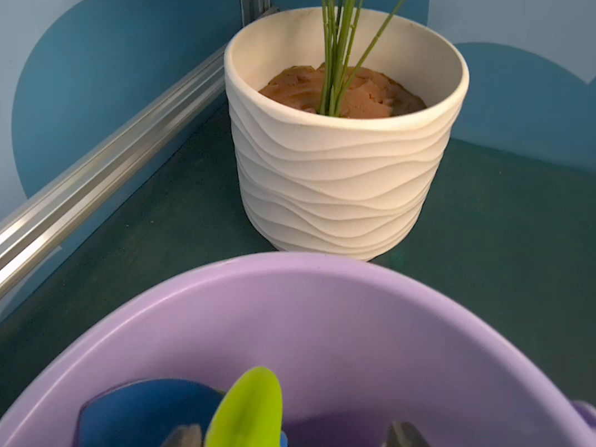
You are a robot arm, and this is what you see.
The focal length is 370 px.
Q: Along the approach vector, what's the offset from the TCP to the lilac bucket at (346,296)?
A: Ignoring sideways offset, the lilac bucket at (346,296) is ahead of the fingertips along the approach axis by 2.6 in.
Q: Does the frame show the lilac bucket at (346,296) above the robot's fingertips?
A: Yes.
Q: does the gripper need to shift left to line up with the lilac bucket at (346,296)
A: No.
